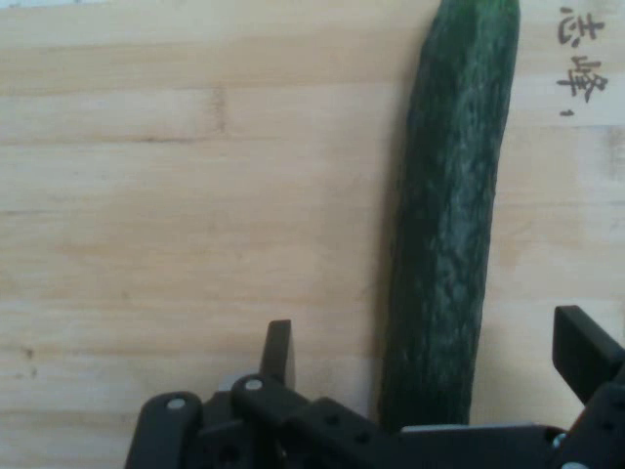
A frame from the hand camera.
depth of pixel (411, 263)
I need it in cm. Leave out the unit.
22.2
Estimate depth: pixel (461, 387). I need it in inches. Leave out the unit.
8.4
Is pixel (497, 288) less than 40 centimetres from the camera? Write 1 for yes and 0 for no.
1
